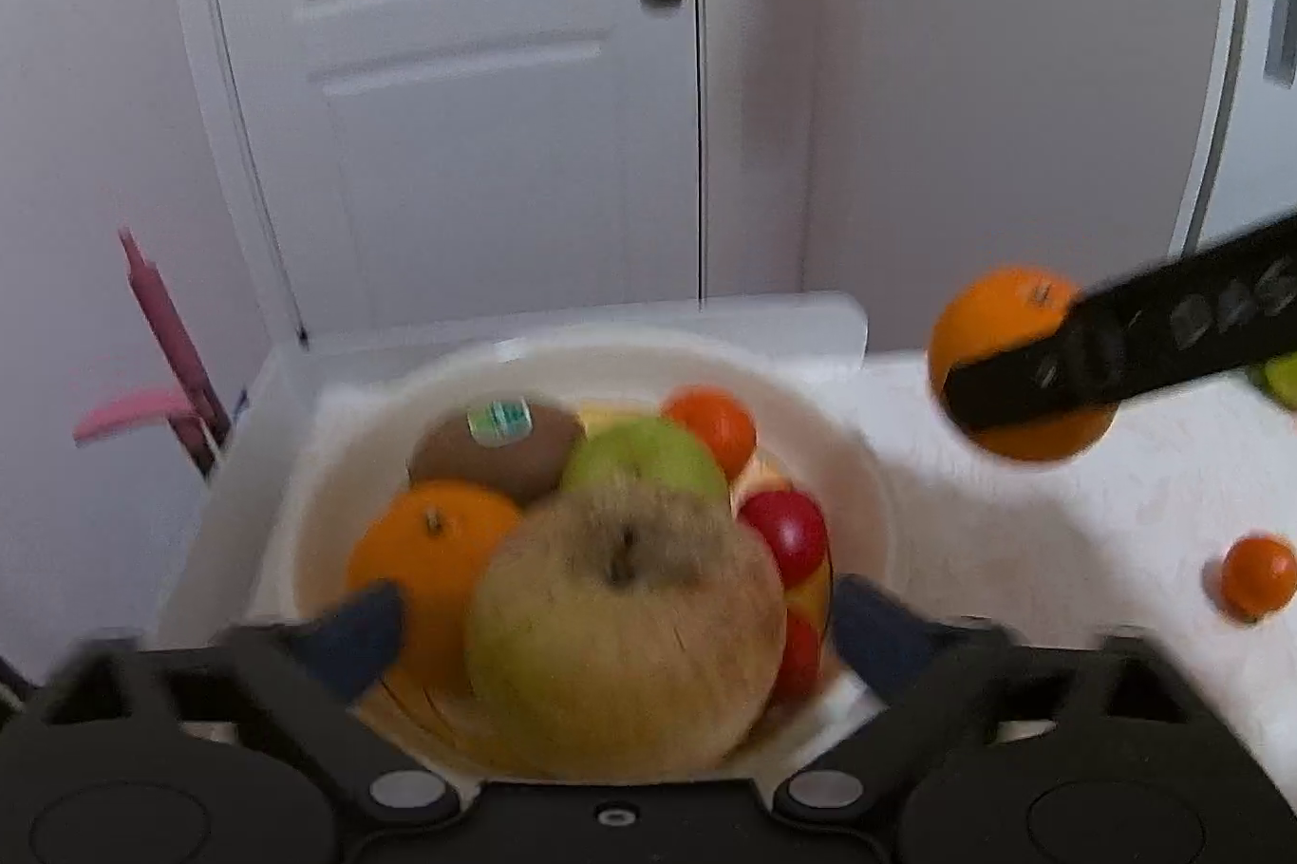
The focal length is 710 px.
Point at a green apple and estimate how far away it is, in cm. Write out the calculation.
Location: (647, 457)
Edges: (575, 449), (715, 463)
Size in pixels = sqrt((715 - 575)**2 + (463 - 449)**2) = 141 px
Real size ~ 4.2 cm
Distance = focal length * real size / size in pixels = 710 * 4.2 / 141 = 21.1 cm
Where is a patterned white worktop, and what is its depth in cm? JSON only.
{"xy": [1055, 528], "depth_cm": 23.9}
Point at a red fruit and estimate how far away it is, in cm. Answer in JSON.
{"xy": [789, 533], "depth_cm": 21.3}
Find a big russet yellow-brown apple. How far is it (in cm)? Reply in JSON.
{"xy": [628, 628], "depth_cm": 12.5}
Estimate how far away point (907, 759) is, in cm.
6.4
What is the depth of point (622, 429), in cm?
21.5
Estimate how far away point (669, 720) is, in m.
0.120
